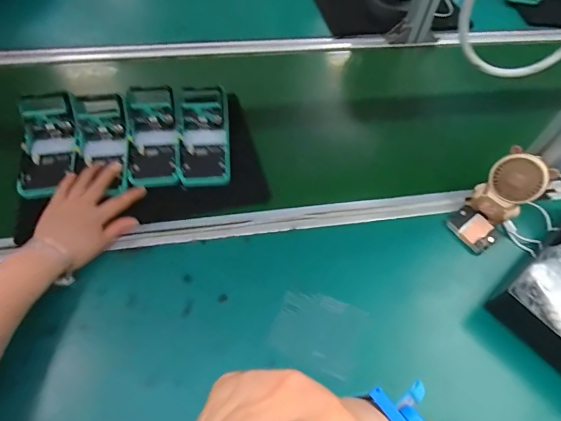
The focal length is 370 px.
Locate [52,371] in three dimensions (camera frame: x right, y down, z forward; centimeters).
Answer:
(-26.6, 18.8, 42.8)

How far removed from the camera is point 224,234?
0.512m

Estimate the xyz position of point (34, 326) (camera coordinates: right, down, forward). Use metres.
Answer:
(-0.283, 0.134, 0.421)

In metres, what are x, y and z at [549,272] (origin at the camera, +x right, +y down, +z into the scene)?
(0.339, 0.078, 0.462)

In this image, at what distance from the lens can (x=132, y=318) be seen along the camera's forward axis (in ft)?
1.471

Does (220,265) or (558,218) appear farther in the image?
(558,218)

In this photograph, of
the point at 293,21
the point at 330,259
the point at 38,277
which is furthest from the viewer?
the point at 293,21

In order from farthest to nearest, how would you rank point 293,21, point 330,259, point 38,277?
point 293,21 → point 330,259 → point 38,277

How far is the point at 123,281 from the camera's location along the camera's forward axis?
452 millimetres

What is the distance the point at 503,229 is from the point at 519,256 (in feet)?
0.171

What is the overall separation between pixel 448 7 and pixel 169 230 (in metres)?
0.757

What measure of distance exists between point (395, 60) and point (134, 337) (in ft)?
2.610

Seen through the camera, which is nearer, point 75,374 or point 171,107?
point 75,374

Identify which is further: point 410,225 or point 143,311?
point 410,225

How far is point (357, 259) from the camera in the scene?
0.554m

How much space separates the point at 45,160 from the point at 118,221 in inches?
6.82

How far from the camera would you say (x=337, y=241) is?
54.8 cm

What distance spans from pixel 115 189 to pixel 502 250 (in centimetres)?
55.7

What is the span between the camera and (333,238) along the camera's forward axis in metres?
0.548

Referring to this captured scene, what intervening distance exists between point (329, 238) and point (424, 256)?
0.475 ft

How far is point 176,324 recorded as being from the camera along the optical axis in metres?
0.462

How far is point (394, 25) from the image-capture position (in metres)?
0.847

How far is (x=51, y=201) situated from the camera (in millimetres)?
500
